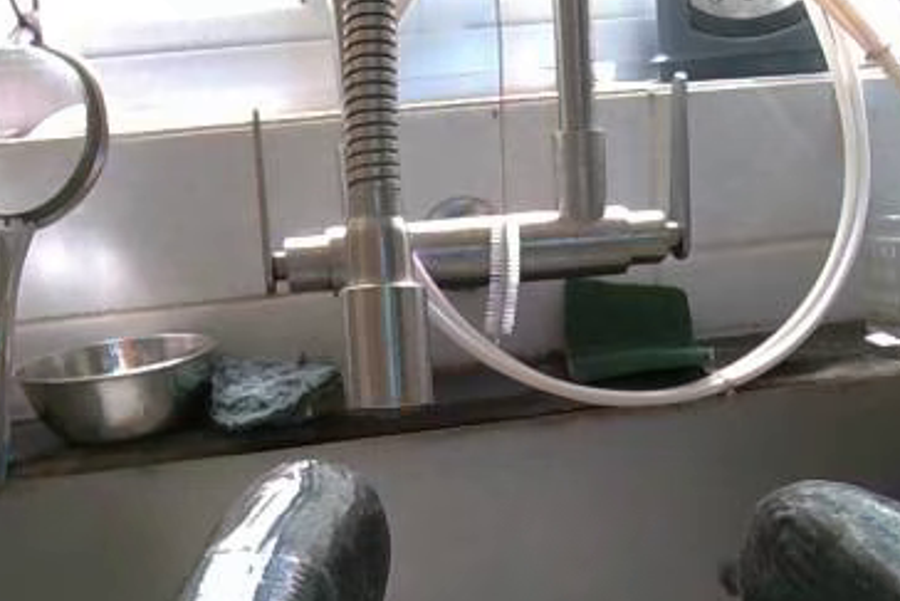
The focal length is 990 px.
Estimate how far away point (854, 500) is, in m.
0.092
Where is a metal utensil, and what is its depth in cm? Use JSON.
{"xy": [112, 392], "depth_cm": 41.9}
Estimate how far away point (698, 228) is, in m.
0.496
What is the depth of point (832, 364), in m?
0.471
